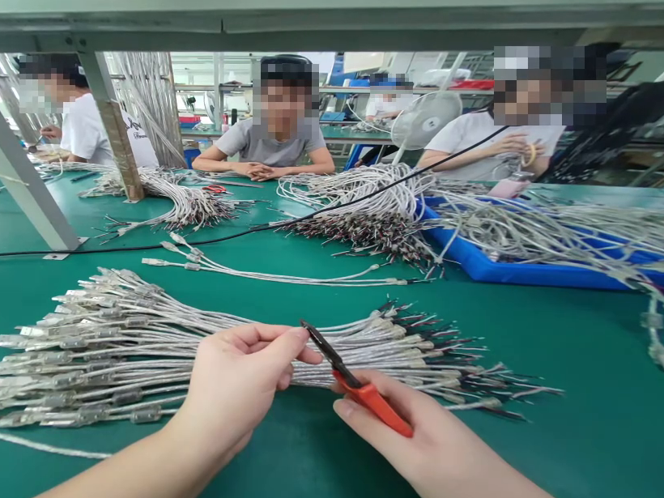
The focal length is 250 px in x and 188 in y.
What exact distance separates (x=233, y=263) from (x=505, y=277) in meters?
0.494

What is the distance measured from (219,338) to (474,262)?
527mm

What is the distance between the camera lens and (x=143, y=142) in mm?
1063

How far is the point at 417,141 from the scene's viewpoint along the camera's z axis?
7.608 feet

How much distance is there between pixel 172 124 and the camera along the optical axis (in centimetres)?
148.0

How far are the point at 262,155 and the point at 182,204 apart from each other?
61.9 cm

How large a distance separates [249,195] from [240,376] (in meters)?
0.760

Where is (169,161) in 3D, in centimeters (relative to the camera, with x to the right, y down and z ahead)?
(-122.1, -93.0, 171.2)

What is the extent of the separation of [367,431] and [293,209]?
651mm

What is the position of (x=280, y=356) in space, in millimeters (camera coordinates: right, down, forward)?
(-36, 104, 178)

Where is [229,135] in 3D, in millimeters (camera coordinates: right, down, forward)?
(-399, -609, 969)

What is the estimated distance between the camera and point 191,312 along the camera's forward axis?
30.3cm

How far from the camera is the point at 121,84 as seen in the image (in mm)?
1273

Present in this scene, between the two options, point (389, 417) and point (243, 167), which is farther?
point (243, 167)

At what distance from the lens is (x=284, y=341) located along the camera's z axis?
0.635ft

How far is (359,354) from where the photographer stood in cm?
31.5

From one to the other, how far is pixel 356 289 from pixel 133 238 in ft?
1.540

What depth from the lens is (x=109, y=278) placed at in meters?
0.299

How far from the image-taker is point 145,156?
1100 millimetres
